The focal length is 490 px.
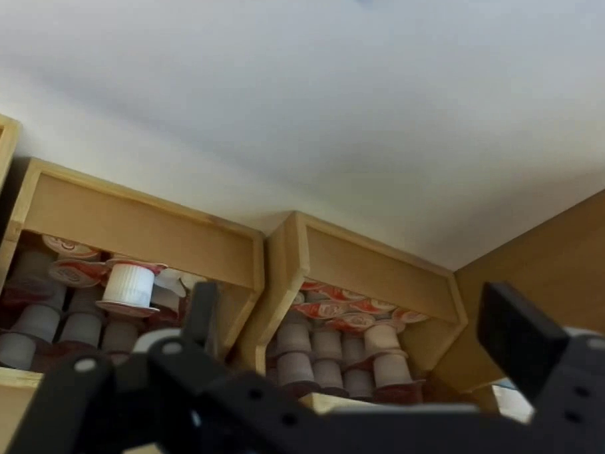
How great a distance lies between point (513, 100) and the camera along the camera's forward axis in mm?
288

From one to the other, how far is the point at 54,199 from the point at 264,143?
13.2 cm

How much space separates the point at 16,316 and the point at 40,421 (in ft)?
1.067

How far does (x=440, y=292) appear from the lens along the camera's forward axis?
42.4 cm

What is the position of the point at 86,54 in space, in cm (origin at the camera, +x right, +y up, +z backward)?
(-10.9, 8.7, -24.0)

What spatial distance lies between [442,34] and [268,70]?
88mm

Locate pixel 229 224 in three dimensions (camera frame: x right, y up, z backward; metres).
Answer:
(-0.053, 0.002, -0.352)

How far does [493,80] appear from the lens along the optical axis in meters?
0.276

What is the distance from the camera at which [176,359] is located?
108 millimetres

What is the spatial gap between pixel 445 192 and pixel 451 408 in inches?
10.69

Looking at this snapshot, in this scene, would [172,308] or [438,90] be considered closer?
[438,90]

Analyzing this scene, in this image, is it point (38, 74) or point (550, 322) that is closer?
point (550, 322)

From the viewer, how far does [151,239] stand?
30.9cm

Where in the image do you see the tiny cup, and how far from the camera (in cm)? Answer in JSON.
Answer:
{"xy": [130, 284], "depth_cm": 29.9}

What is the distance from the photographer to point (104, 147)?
0.291 metres

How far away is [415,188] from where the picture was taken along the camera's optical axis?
349mm

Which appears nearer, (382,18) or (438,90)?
(382,18)

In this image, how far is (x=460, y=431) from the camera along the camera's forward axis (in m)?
0.092
